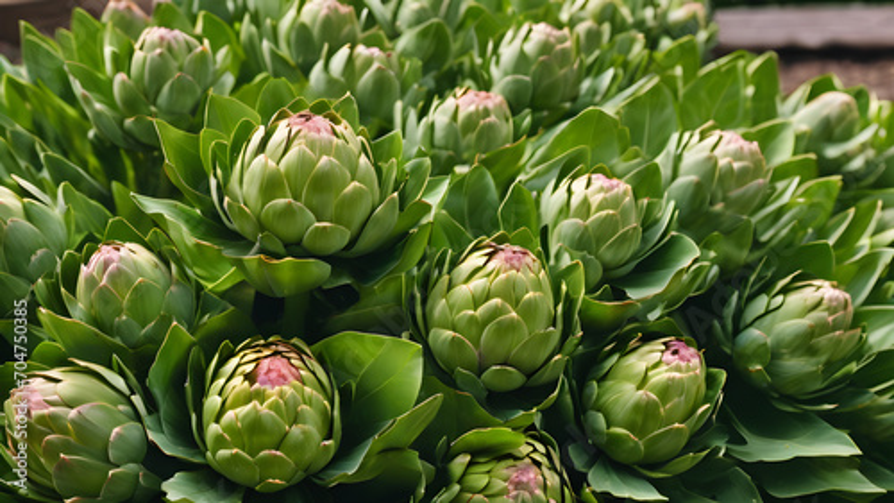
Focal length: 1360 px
1. What distance is the artichoke near (310, 188) from the camera at? Tell me briefly.
Somewhere near 774mm.
2. Could you tell me the width of the artichoke near (310, 188)? Tell me briefly.
The artichoke near (310, 188): about 105mm.
